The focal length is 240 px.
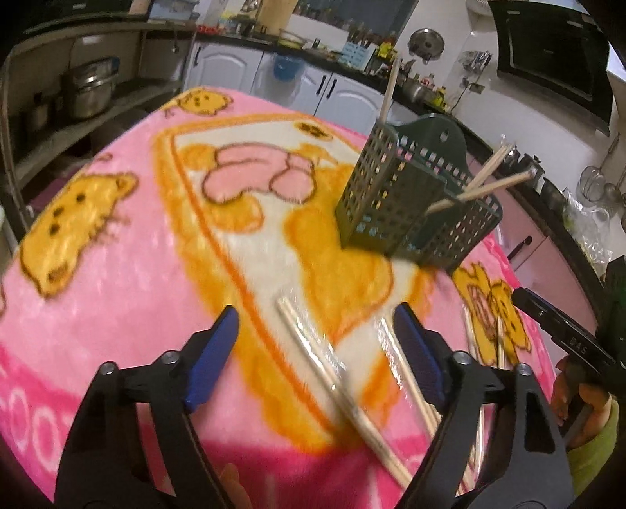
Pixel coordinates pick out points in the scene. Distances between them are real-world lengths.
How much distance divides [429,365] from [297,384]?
0.093 metres

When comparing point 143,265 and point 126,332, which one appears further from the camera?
point 143,265

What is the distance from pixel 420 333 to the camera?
88 mm

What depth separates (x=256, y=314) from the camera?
16.0 centimetres

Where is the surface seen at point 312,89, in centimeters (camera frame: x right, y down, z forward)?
(0.0, -91.8, 116.5)

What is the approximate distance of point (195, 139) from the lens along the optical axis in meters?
0.289

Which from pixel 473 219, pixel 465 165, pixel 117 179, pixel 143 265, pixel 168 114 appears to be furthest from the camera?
pixel 168 114

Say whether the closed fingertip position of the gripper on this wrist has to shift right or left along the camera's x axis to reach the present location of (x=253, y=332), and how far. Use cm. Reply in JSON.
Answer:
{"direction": "left", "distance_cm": 3.9}

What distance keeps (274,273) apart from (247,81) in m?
1.378

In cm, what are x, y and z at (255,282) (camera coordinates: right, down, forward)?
(-4.3, 2.5, 17.7)

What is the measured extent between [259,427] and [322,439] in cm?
4.0

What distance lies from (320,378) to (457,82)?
214.7cm

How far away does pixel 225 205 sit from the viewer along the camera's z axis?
0.222m

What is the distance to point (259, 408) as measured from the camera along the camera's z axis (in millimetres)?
117

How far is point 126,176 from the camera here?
7.62 inches

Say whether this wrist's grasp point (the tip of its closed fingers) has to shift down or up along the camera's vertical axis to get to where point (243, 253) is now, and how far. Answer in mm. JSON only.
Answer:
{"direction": "up", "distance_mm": 31}

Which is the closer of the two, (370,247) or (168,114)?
(370,247)

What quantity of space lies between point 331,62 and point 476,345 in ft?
4.694

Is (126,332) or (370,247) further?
(370,247)

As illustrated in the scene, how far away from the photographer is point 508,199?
50.8cm

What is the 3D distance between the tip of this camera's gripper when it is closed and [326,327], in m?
0.050

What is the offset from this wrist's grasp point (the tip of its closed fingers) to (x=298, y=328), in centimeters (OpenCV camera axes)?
(-1.0, 2.1, 3.3)

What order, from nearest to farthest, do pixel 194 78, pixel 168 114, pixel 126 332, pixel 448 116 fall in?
pixel 126 332 < pixel 168 114 < pixel 448 116 < pixel 194 78

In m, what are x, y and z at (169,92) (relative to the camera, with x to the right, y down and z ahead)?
(-0.828, -0.905, 0.986)

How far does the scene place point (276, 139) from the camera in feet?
1.227

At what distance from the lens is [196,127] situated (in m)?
0.316

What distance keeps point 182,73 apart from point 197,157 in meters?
1.304
